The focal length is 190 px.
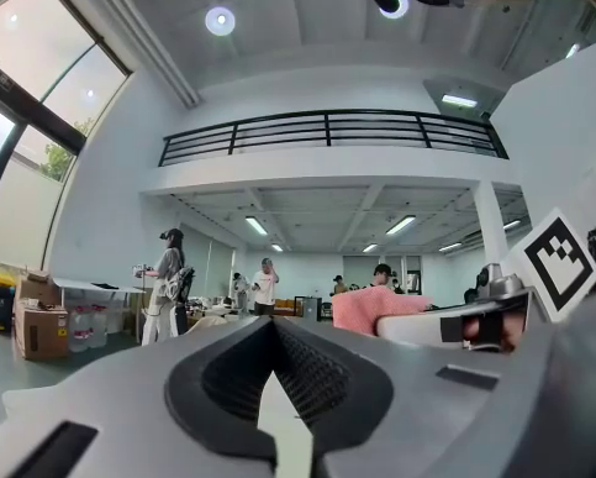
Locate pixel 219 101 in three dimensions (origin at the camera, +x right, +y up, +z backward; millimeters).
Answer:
(-1612, 2936, -3161)

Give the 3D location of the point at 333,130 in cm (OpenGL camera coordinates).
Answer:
(58.7, 165.5, -261.4)

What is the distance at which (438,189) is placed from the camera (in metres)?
2.894

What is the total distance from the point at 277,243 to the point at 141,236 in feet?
13.794

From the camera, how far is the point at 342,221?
4597mm

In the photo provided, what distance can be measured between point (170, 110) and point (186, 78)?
820 millimetres

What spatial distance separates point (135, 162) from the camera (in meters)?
2.353

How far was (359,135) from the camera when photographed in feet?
8.503

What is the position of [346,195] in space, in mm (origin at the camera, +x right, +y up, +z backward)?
(876, 769, -3305)

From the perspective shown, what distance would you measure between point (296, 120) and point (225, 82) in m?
2.036

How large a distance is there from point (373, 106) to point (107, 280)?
5163 millimetres

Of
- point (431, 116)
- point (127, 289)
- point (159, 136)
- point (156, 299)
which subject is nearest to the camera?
point (156, 299)

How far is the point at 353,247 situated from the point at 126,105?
7131mm

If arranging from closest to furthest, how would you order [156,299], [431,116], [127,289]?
[156,299], [127,289], [431,116]

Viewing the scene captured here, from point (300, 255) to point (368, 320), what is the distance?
21.875 feet

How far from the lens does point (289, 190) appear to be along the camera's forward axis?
3.174m

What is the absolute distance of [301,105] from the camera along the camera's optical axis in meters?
2.846

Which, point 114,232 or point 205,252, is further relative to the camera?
point 205,252

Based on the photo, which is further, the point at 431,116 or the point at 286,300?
the point at 286,300

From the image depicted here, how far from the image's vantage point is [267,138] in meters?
2.759

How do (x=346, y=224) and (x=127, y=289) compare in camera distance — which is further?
(x=346, y=224)

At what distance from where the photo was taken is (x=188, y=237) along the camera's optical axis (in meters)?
4.156

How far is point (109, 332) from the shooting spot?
166.6 cm
